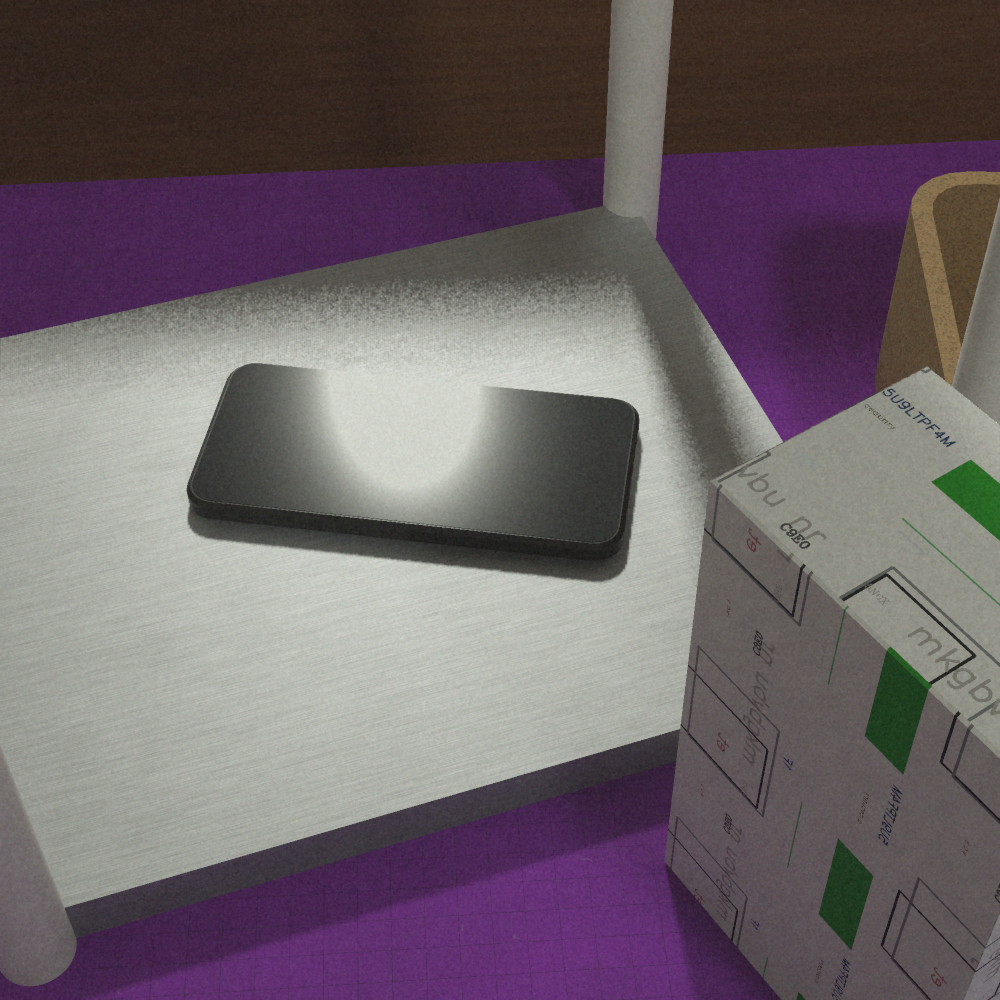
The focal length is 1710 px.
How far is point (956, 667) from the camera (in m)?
0.332
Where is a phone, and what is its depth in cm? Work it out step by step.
Position in the image: (419, 461)
Edges: (206, 435), (631, 482)
Span in the image = sqrt((631 - 206)^2 + (482 - 435)^2) = 428 px
Actual span: about 14.0 cm
Depth = focal length * actual span / span in the image = 1710 * 14.0 / 428 = 55.9 cm
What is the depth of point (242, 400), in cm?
57.6
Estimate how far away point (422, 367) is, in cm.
59.8
